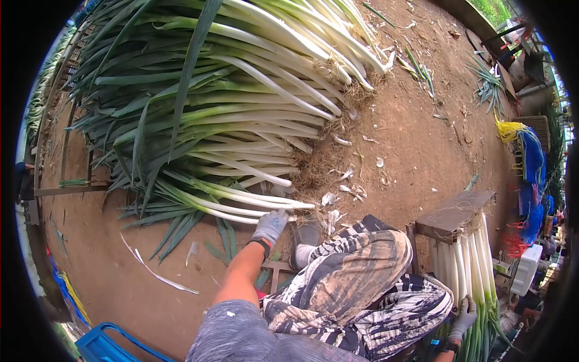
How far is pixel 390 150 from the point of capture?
658mm

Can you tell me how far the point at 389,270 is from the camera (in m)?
0.288

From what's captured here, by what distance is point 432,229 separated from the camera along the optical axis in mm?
401

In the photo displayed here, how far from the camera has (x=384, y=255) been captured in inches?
11.84

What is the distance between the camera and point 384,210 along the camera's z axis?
0.664 metres

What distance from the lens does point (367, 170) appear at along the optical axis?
25.96 inches

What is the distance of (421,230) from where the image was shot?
1.479 feet

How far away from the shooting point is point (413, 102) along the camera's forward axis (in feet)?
2.168

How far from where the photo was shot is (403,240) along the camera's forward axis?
31.2 centimetres
